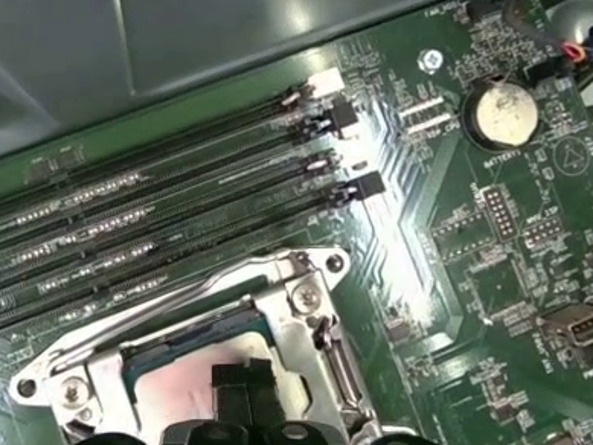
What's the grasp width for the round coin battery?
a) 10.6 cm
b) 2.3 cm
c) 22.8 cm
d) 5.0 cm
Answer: b
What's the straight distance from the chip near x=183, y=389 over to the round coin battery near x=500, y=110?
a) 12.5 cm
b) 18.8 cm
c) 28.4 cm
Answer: a
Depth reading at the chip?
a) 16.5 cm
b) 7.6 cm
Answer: a
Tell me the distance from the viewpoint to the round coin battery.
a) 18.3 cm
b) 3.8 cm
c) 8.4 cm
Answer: a
